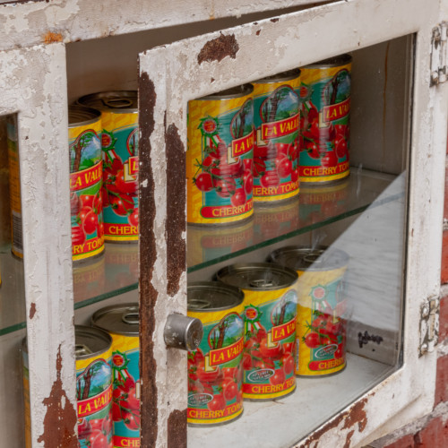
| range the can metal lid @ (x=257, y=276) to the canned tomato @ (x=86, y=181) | 218 mm |
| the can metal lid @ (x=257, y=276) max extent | 70 mm |
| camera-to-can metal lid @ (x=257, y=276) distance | 1138 mm |
